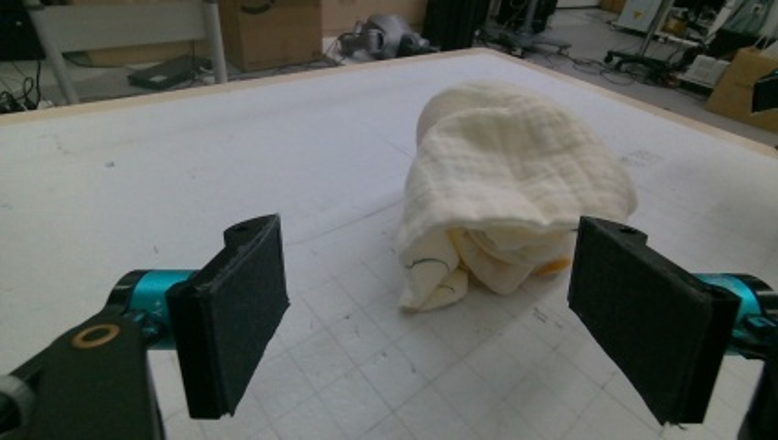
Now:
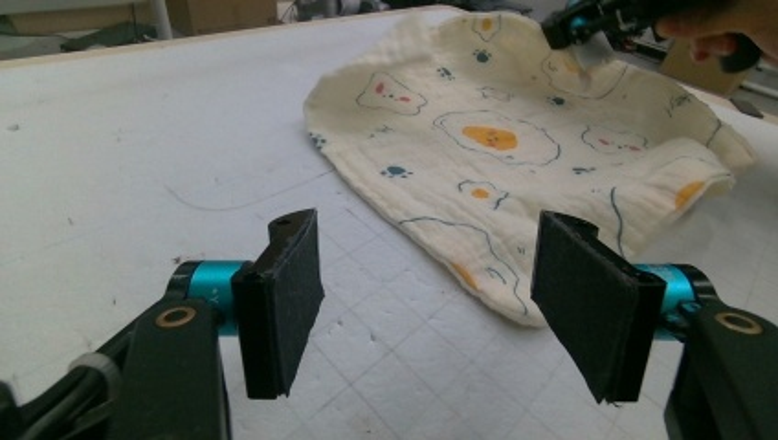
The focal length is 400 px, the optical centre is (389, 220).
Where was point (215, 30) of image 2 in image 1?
[264, 62]
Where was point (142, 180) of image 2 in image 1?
[213, 215]
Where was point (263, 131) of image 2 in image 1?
[316, 172]
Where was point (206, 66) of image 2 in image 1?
[266, 110]
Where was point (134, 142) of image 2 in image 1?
[206, 179]
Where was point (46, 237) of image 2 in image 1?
[137, 263]
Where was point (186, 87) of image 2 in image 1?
[249, 129]
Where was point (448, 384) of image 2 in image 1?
[482, 418]
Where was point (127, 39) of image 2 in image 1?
[185, 70]
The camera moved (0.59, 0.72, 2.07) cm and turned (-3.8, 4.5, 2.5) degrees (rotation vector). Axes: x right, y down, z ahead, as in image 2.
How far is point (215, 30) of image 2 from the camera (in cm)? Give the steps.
In image 1: (264, 62)
Lens distortion: small
Without the rotation = (264, 62) rotated by (3.8, -4.5, -2.5) degrees = (216, 32)
Parallax in y = 32 − 30 = 2 px, too small to triangulate
Estimated depth ≈ 212.1 cm
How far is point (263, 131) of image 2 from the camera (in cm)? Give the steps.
In image 1: (316, 172)
Lens distortion: small
Without the rotation = (316, 172) rotated by (3.8, -4.5, -2.5) degrees = (279, 148)
Parallax in y = 148 − 131 = 17 px
Pixels from centre = 148 − 220 = -72 px
Depth = (focal length × move down − pixels from centre × move ahead) / parallax = (400 × 0.72 − (-72) × 2.07) / 17 = (288 − (-149.04)) / 17 = 437.04 / 17 = 25.7 cm
